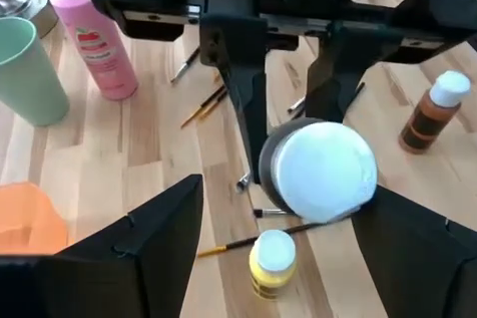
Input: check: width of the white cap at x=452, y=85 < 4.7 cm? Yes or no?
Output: Yes.
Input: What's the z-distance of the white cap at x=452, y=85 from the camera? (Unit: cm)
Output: 29 cm.
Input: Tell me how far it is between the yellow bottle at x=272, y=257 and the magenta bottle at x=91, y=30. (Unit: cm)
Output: 29 cm.
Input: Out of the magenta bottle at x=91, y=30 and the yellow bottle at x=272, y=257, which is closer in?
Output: The yellow bottle.
